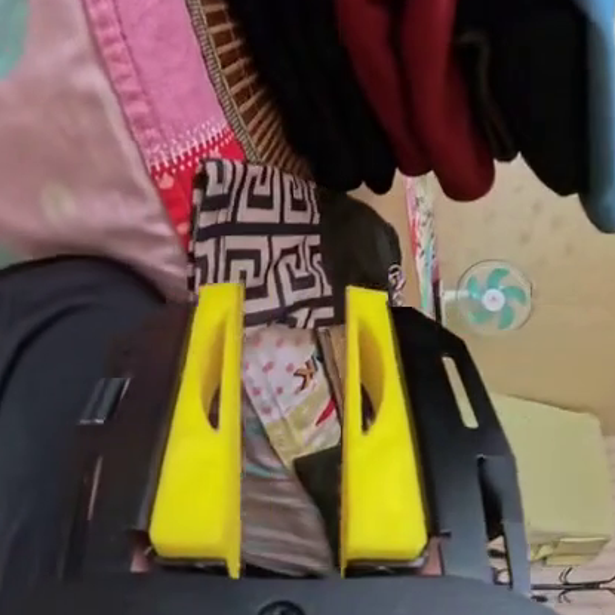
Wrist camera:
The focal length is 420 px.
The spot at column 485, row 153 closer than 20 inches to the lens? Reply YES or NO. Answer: YES.
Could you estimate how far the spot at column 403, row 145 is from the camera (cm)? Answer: Around 26.9 centimetres.
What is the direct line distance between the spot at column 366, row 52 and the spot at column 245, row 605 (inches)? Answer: Around 9.4 inches.
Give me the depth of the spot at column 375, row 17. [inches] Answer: Around 7.2 inches.
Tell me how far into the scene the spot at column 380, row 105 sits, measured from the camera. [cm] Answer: Around 23.7 centimetres.
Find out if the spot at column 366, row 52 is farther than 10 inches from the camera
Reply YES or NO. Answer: NO.
